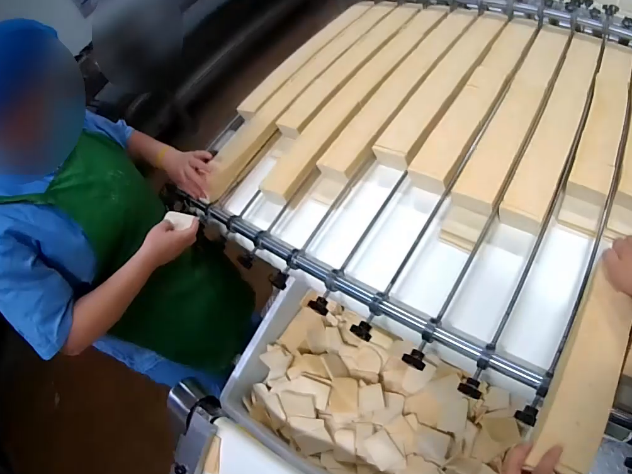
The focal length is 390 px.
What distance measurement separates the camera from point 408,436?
676 mm

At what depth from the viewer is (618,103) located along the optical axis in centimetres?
56.5

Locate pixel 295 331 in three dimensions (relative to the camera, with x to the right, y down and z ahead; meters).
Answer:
(-0.054, 0.225, 0.919)

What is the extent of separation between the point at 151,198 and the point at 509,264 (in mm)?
789

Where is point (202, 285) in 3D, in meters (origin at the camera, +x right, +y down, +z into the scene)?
(-0.293, 0.118, 0.955)

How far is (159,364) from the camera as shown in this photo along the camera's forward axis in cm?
93.1

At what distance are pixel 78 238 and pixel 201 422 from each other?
0.422 metres

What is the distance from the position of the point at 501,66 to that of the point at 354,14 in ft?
1.874

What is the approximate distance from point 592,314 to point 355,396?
1.689ft

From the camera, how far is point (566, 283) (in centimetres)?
50.9

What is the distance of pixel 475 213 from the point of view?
60.8 cm

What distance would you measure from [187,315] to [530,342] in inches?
31.04

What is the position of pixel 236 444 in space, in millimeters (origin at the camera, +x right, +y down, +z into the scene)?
(-169, 381, 647)

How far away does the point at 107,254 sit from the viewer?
2.271 ft

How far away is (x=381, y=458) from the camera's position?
67.7 centimetres

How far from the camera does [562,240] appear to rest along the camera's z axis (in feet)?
1.774

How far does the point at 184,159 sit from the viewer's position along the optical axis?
86.6 cm
